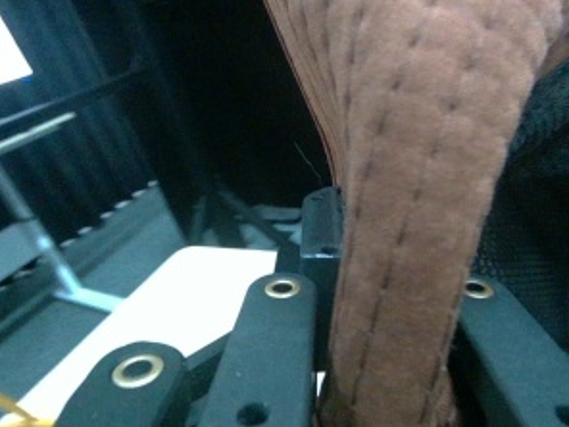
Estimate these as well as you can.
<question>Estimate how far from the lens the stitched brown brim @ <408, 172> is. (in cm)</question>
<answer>~5.6 cm</answer>
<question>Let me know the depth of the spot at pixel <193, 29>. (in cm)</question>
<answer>~137.2 cm</answer>
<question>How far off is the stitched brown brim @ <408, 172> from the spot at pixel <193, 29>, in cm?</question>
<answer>~147.8 cm</answer>
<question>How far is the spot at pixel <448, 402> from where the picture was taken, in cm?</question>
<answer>~6.6 cm</answer>
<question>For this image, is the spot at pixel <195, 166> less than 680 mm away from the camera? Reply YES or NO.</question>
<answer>NO</answer>
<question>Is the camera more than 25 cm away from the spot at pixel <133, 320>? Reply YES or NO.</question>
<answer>YES</answer>
